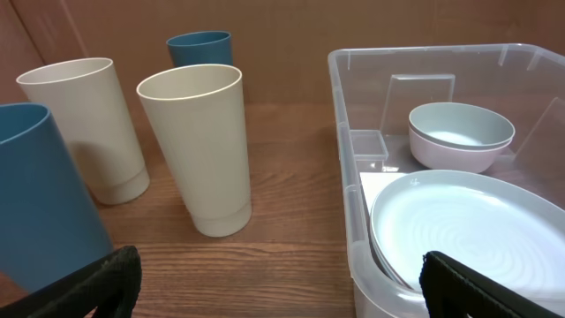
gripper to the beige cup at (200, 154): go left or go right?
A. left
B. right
A
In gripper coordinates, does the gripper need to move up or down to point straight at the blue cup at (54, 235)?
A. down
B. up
A
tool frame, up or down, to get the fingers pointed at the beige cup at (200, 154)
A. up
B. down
B
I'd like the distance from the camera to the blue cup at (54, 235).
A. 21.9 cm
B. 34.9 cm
A
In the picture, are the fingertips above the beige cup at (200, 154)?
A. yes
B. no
B
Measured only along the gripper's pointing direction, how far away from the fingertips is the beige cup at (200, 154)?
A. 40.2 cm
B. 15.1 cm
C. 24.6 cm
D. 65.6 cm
B
